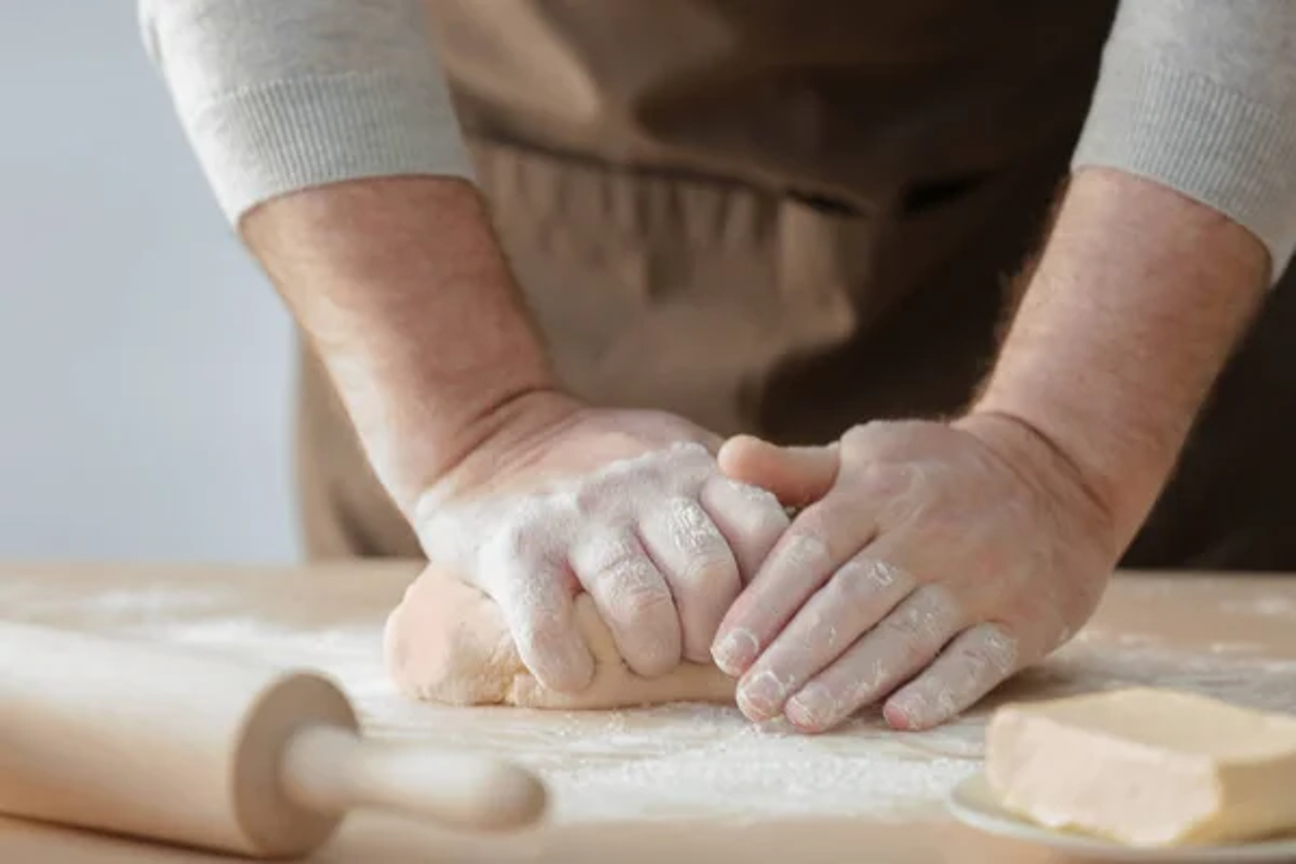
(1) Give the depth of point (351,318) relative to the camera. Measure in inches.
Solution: 67.1 inches
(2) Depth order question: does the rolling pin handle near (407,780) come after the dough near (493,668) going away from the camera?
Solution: no
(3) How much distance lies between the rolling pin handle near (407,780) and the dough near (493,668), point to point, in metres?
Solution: 0.362 metres
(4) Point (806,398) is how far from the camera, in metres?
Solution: 2.068 metres
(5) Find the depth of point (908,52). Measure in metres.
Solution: 2.002 metres
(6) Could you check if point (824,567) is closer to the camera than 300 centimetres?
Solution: yes
